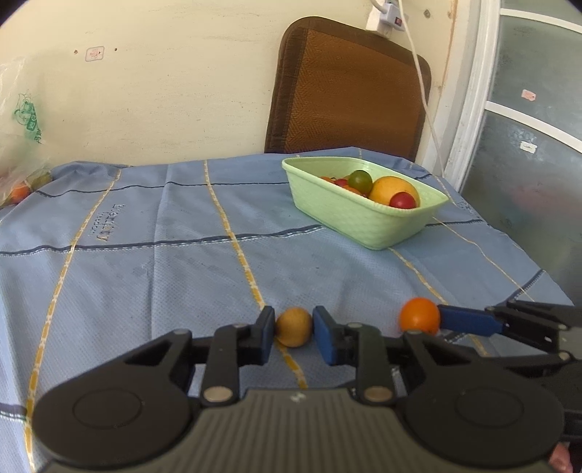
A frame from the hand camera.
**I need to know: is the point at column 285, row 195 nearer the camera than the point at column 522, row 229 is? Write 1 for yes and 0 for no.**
1

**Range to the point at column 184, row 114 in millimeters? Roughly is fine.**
About 385 mm

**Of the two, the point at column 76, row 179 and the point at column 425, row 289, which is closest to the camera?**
The point at column 425, row 289

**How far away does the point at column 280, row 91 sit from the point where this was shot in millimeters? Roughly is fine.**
About 404 mm

